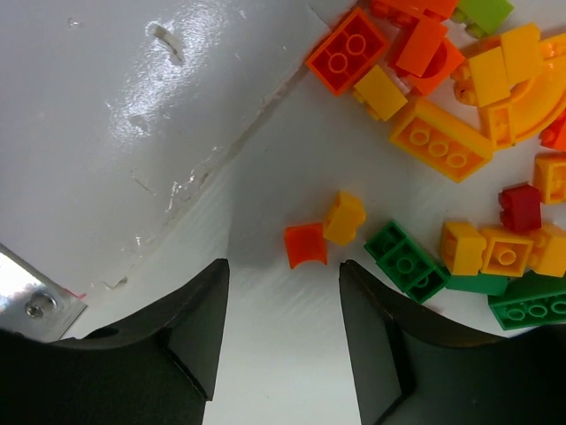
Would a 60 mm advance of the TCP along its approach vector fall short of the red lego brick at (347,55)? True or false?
false
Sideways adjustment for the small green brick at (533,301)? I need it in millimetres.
right 101 mm
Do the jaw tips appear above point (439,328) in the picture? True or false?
true
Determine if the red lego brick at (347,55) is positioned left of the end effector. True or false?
false
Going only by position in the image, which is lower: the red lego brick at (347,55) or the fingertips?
the fingertips
